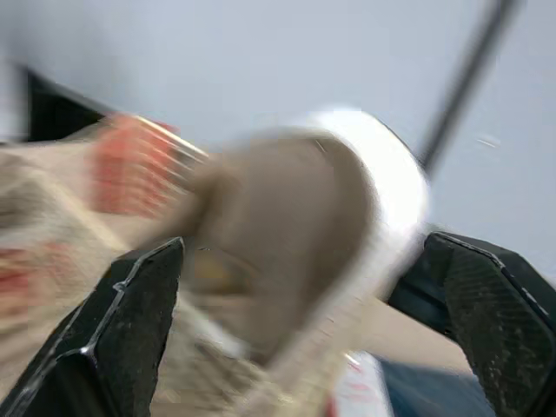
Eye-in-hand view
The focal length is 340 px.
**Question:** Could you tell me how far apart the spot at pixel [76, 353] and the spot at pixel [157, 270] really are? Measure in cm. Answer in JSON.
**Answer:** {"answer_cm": 2.9}

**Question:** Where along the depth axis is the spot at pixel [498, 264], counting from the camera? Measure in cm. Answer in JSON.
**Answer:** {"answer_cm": 7.1}

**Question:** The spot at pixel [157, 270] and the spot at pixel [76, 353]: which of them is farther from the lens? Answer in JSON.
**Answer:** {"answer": "spot at pixel [157, 270]"}

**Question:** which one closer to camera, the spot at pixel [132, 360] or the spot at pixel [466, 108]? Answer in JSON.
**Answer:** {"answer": "spot at pixel [132, 360]"}

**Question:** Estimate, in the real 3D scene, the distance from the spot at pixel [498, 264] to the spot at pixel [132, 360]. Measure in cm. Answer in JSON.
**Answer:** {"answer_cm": 7.8}

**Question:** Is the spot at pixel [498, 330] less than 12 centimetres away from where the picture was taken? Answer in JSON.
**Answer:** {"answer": true}

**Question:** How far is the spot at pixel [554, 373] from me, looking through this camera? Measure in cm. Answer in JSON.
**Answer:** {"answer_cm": 5.7}

